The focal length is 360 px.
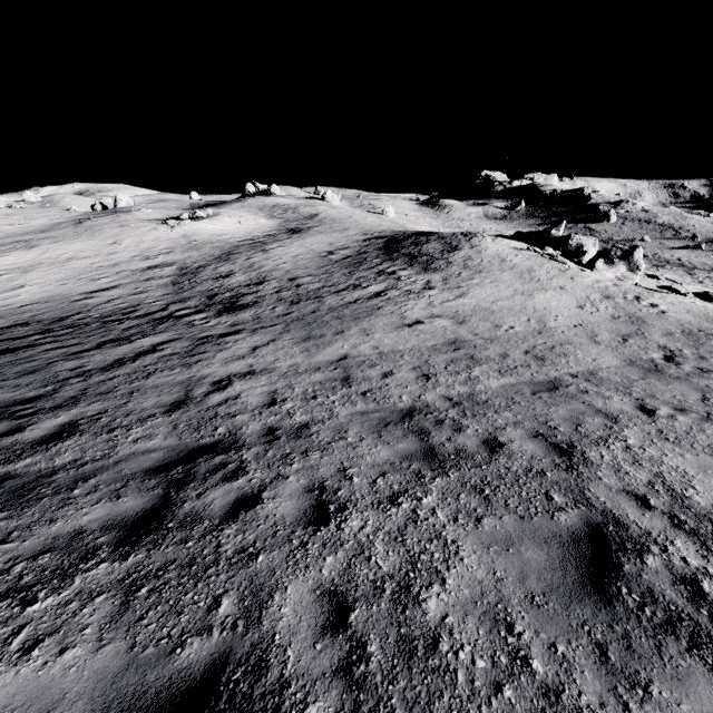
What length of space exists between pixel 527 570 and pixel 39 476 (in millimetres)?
7009

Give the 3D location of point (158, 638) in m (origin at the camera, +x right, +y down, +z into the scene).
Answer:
(-1.63, 2.33, 2.95)

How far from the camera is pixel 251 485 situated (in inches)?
203

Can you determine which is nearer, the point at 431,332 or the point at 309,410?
the point at 309,410

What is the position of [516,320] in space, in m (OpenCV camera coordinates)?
(6.68, -1.51, 14.91)

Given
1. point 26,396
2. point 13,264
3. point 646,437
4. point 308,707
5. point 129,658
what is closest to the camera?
point 308,707

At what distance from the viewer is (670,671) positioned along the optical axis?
2672mm

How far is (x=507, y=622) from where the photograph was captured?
3.06 m

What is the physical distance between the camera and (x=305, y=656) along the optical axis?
2779 mm

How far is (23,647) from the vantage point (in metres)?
2.88

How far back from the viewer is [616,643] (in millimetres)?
2881

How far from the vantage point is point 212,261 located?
29094 mm

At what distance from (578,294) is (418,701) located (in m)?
20.2

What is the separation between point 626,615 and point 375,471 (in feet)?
10.3

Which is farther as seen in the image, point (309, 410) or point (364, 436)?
point (309, 410)

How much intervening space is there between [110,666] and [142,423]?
531 cm

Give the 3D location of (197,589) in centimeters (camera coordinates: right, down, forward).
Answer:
(-152, 223, 341)

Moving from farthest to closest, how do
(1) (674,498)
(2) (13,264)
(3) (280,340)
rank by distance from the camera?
(2) (13,264)
(3) (280,340)
(1) (674,498)

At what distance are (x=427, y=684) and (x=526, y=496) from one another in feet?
9.30

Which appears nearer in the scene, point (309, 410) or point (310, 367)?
point (309, 410)

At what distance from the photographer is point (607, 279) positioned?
21.6 metres

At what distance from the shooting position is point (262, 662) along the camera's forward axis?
2738 mm

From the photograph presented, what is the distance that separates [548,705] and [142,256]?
35.6 meters
